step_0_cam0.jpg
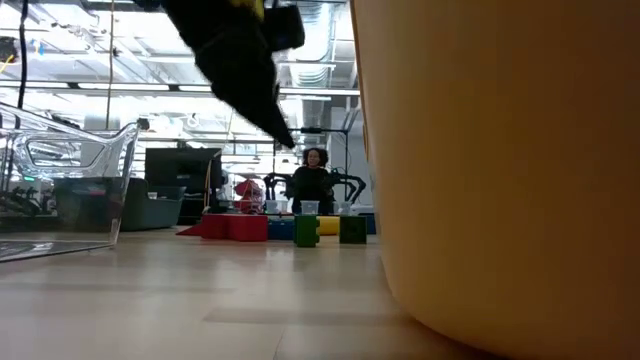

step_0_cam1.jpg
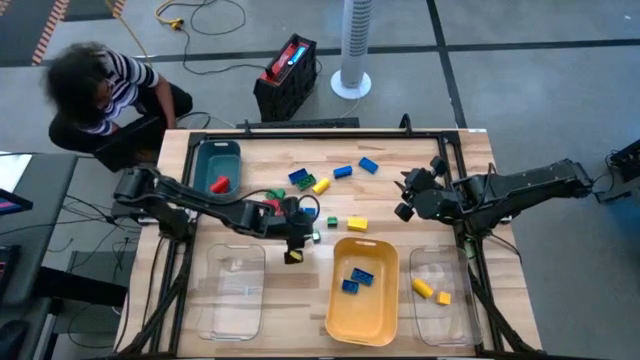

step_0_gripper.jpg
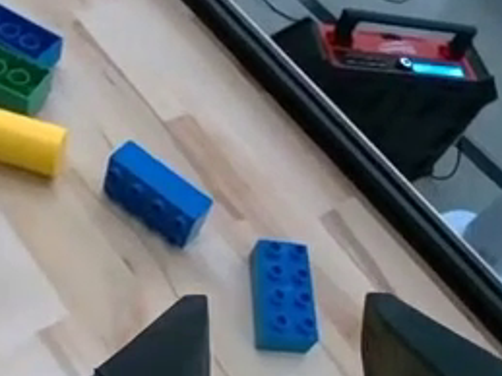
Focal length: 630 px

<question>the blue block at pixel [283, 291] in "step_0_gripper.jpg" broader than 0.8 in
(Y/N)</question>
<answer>Y</answer>
